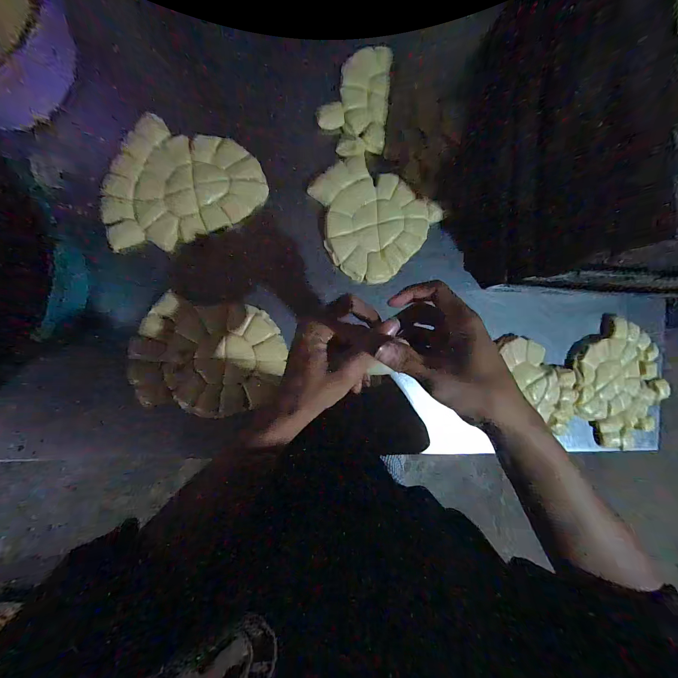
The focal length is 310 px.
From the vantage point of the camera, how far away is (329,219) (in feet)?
1.582

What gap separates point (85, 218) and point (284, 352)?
31.7 cm

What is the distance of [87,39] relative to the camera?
0.378 m

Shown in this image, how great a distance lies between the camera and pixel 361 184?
0.491m

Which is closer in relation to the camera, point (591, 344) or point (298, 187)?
point (298, 187)

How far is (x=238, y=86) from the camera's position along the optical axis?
442 millimetres

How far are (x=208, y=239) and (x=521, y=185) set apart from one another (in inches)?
18.93

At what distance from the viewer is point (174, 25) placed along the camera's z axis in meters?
0.400

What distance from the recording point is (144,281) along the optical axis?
43.4 cm

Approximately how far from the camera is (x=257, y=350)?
462 millimetres

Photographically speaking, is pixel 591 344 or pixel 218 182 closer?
pixel 218 182

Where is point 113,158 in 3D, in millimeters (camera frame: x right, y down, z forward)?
(-309, -247, 421)

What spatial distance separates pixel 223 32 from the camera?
41.4 cm

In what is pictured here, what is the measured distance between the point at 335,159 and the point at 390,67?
0.169 meters

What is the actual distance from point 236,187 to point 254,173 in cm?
3.5

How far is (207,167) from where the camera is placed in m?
0.439

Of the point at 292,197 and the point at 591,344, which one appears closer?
the point at 292,197

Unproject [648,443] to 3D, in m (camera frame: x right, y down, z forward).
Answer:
(0.621, 0.209, 0.617)

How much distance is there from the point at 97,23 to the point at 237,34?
166 millimetres

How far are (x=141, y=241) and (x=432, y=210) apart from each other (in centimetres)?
44.7

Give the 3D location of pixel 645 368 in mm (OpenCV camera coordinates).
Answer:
(598, 58, 600)
